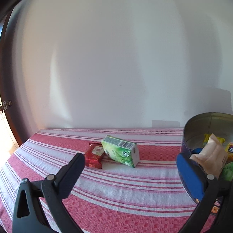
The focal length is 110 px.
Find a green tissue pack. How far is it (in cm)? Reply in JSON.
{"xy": [121, 153], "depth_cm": 19.7}
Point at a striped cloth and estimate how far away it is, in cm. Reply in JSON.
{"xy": [115, 183], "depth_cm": 17.9}
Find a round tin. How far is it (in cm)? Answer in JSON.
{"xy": [192, 125], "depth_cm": 23.2}
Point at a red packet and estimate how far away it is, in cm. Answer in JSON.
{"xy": [94, 157], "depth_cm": 21.1}
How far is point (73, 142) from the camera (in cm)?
31.3
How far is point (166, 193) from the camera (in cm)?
14.7
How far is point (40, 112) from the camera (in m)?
0.430
